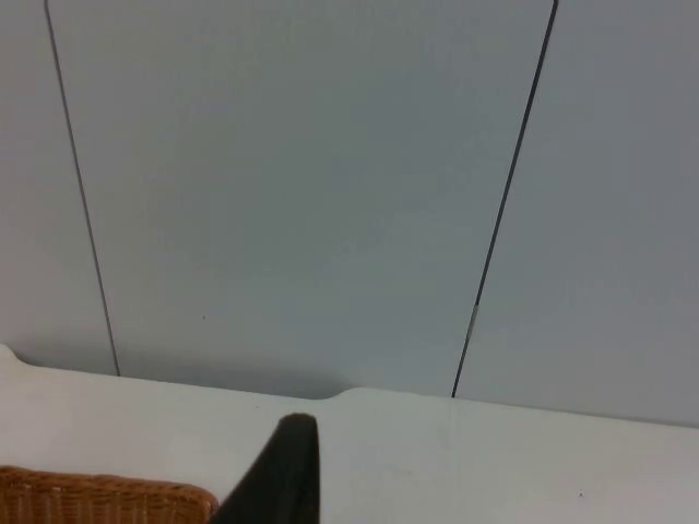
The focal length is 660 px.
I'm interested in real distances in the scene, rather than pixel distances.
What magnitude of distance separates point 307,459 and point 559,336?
659 millimetres

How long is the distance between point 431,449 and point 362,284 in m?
0.202

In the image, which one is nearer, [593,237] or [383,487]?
[593,237]

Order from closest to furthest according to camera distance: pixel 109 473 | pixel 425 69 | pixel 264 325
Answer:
1. pixel 425 69
2. pixel 109 473
3. pixel 264 325

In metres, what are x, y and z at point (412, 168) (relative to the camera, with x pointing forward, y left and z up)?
(0.598, -0.058, 0.101)

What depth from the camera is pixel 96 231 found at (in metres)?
0.679

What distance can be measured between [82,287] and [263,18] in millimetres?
371

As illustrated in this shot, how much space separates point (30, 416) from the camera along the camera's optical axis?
725 millimetres

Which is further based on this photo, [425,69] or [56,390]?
[56,390]

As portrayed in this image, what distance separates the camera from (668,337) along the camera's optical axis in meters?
0.700

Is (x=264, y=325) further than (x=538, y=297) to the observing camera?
Yes

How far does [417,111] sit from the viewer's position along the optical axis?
22.14 inches

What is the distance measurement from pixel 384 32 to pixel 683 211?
1.022 ft

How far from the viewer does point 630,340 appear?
0.706 metres

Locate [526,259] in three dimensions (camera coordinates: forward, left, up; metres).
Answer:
(0.650, -0.174, 0.021)

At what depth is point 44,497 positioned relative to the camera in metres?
0.591

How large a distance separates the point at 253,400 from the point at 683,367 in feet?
1.556

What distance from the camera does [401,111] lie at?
0.564 m

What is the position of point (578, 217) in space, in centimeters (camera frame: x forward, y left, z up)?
(61.5, -21.1, 5.8)

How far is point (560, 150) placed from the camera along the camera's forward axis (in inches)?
22.55

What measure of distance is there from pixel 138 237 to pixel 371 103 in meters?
0.281

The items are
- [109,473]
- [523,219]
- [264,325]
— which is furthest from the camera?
[264,325]

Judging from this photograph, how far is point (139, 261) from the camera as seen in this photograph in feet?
2.295
